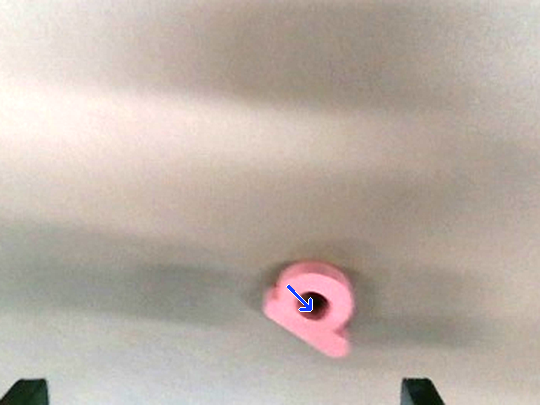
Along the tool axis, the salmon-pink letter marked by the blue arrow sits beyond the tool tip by 1.3 inches.
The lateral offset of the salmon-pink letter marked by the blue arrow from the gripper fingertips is 1.0 inches to the right.
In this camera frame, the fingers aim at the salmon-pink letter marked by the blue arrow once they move up.
